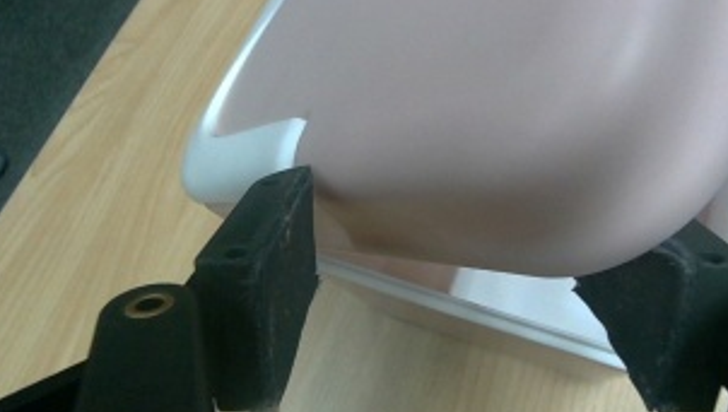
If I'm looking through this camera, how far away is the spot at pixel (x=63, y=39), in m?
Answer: 1.365
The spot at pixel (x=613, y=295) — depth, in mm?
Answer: 93
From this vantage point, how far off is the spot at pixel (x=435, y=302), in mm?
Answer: 162
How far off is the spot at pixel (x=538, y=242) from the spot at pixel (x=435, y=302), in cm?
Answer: 8.8
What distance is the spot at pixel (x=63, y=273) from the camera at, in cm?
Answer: 37.0
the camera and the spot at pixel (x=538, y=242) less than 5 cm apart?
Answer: No.
